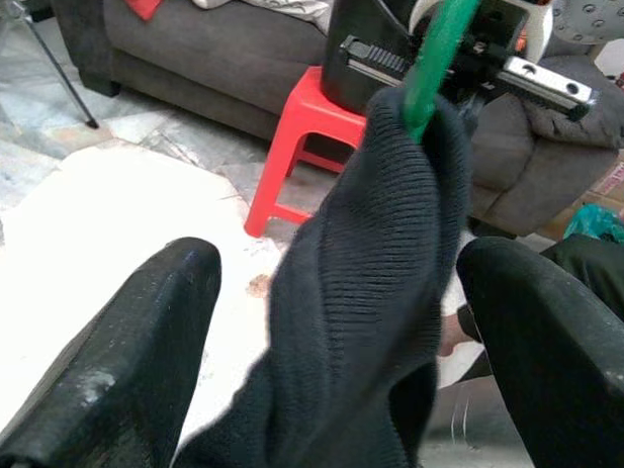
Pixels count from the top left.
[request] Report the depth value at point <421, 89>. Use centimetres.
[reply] 8.2 cm
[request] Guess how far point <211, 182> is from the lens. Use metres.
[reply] 1.298 m
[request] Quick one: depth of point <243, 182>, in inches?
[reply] 52.7 in
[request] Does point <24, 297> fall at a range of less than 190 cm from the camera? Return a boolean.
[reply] true
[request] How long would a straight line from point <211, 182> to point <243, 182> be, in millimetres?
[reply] 101 mm
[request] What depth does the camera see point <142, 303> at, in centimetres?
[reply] 6.7 cm
